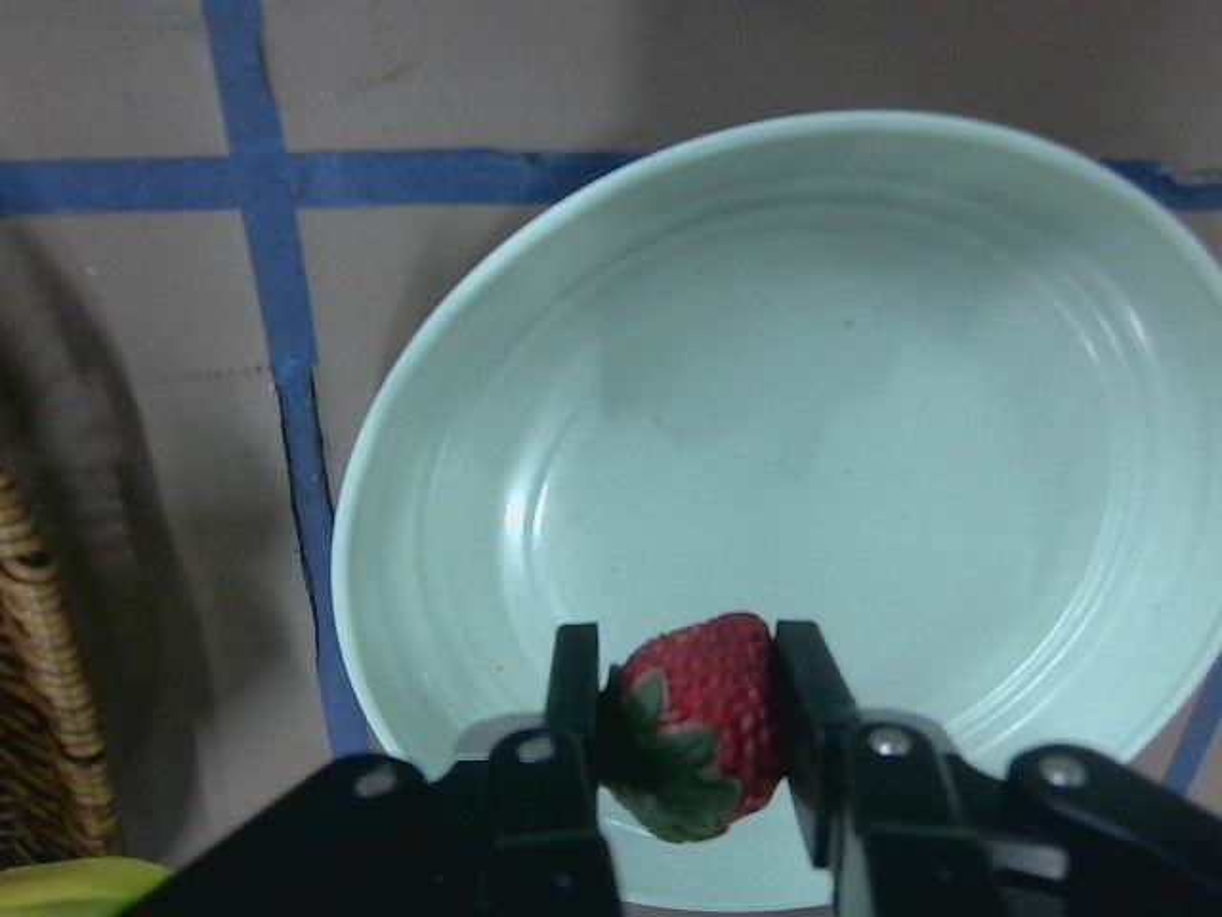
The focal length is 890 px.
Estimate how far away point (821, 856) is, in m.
0.119
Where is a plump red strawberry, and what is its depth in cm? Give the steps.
Pixel: (690, 755)
Endpoints: (679, 632), (696, 839)
Span in pixels = sqrt((696 - 679)^2 + (839 - 632)^2) = 208 px
True span: about 3.1 cm
Distance from the camera = focal length * true span / span in pixels = 890 * 3.1 / 208 = 13.3 cm
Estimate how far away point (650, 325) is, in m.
0.175
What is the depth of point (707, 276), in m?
0.170
